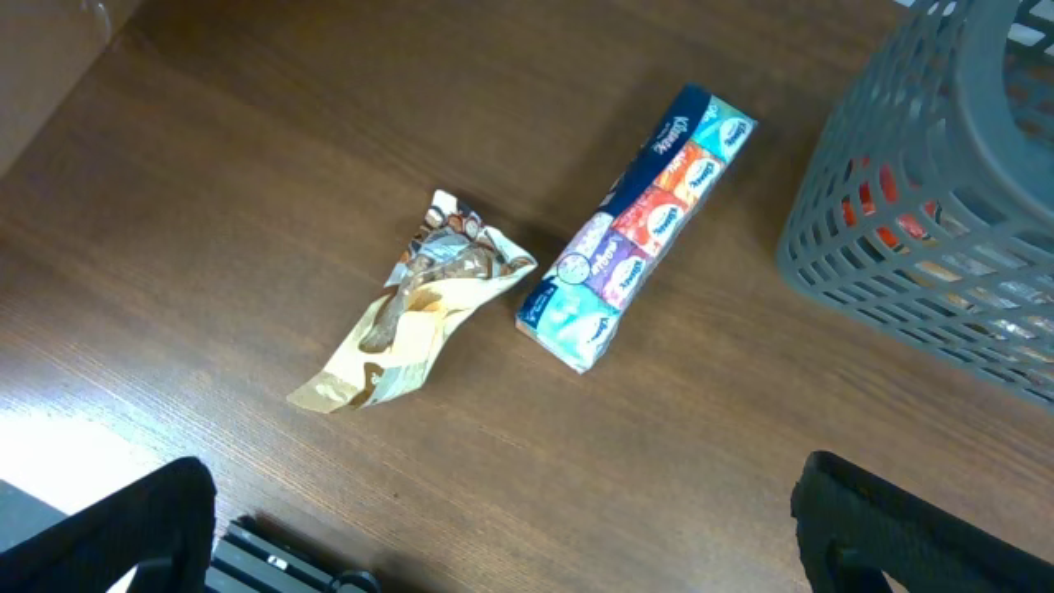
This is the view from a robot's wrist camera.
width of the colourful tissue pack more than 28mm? Yes.
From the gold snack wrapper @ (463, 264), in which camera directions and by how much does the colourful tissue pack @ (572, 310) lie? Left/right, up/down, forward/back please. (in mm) right: 86, down: 37 and back: 13
